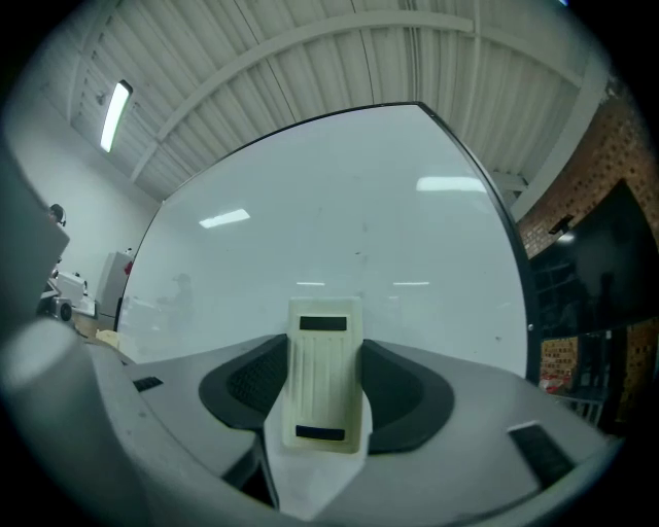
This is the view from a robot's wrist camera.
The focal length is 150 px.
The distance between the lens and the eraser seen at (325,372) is 3.4 inches.
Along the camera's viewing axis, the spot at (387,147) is 7.5 inches out.
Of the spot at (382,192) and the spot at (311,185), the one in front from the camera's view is the spot at (382,192).
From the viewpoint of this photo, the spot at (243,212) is 8.8 inches away.
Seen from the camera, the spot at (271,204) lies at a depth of 8.2 inches.
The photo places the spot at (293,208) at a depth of 7.5 inches.
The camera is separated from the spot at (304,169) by 8.7 inches.
